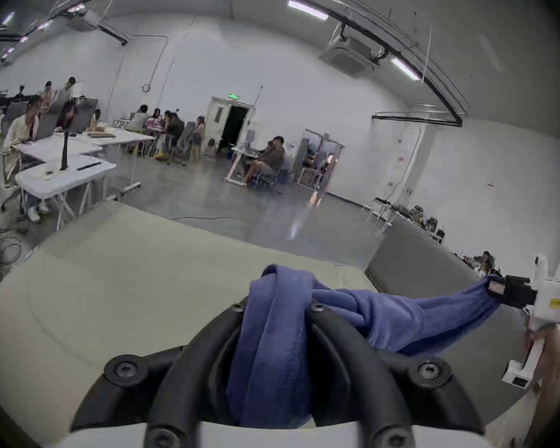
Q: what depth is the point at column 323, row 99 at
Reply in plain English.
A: About 5.79 m from the camera.
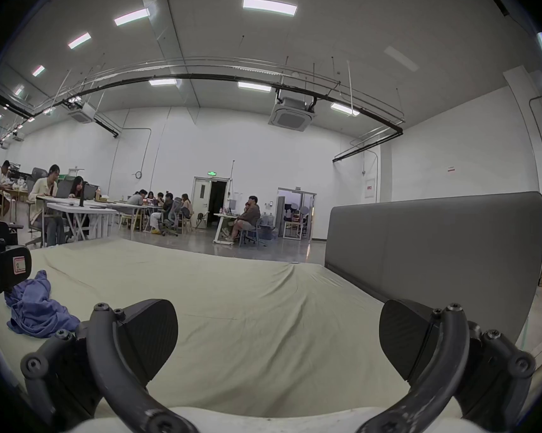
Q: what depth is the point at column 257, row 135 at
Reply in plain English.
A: About 7.21 m from the camera.
